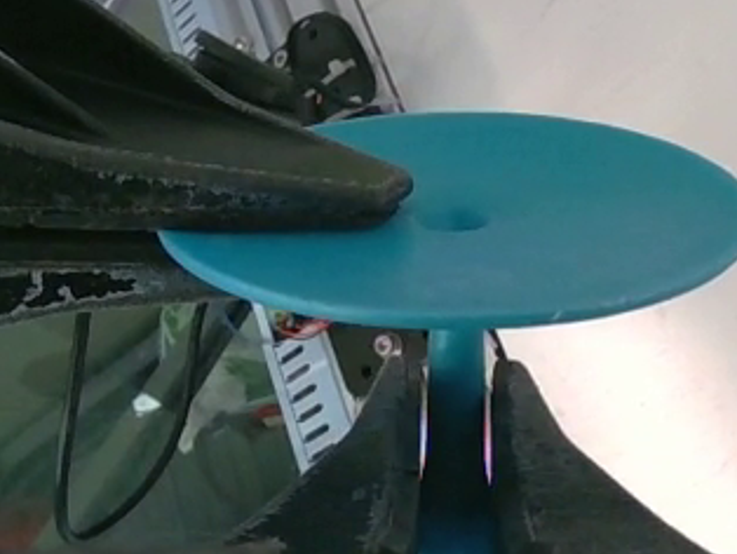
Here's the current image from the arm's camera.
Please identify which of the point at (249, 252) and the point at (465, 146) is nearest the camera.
Should be the point at (249, 252).
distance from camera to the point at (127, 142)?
Maybe 11 cm.
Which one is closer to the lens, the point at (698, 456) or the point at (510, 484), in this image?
The nearer one is the point at (510, 484).
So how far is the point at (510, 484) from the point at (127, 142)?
My estimate is 6 cm.
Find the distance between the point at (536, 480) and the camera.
Close to 9 cm.
